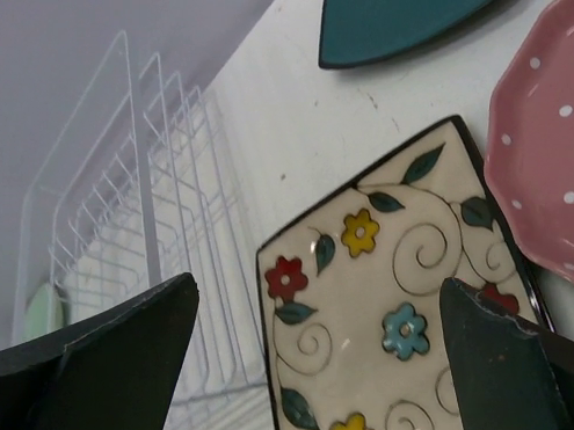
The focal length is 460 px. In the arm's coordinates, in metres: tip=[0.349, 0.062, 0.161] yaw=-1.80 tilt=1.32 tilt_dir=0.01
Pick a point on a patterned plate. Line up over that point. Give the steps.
Patterned plate: pixel (353, 275)
Spot straight below the gripper: (499, 332)
Offset right in the picture ~ -0.103 m
Offset up in the picture ~ 0.049 m
Picture right, in the arm's axes = (cos(yaw), sin(yaw)) = (cos(-1.80), sin(-1.80)) = (-0.227, -0.974)
Picture up, in the arm's axes = (-sin(yaw), cos(yaw)) = (0.974, -0.227)
Move = offset right * picture right + offset up * picture up = -0.103 * (-0.227, -0.974) + 0.049 * (0.974, -0.227) = (0.071, 0.089) m
Goal = tip + move = (0.349, 0.062) + (0.071, 0.089) = (0.420, 0.151) m
Distance to move = sqrt(0.071**2 + 0.089**2) = 0.114 m
Already lined up (within 0.02 m)? 0.114 >= 0.02, so no
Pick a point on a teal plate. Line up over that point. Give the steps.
Teal plate: pixel (389, 2)
Spot straight below the gripper: (499, 332)
Offset right in the picture ~ -0.053 m
Offset up in the picture ~ 0.257 m
Picture right, in the arm's axes = (cos(yaw), sin(yaw)) = (cos(-1.80), sin(-1.80)) = (-0.227, -0.974)
Picture up, in the arm's axes = (-sin(yaw), cos(yaw)) = (0.974, -0.227)
Move = offset right * picture right + offset up * picture up = -0.053 * (-0.227, -0.974) + 0.257 * (0.974, -0.227) = (0.262, -0.007) m
Goal = tip + move = (0.349, 0.062) + (0.262, -0.007) = (0.611, 0.055) m
Distance to move = sqrt(0.262**2 + (-0.007)**2) = 0.262 m
Already lined up (within 0.02 m)? 0.262 >= 0.02, so no
